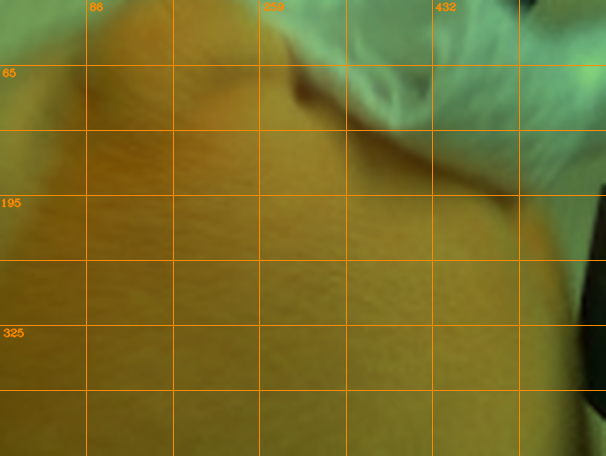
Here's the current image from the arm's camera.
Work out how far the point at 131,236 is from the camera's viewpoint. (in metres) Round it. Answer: 0.09m
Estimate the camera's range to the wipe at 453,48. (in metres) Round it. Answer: 0.09m
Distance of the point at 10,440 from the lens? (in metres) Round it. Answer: 0.08m
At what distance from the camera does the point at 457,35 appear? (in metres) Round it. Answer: 0.09m
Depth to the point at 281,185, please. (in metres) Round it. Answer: 0.10m
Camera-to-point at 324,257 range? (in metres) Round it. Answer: 0.10m
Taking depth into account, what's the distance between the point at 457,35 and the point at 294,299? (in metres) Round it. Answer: 0.03m
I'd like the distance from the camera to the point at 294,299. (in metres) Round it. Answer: 0.09m
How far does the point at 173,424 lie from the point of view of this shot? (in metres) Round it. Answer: 0.09m
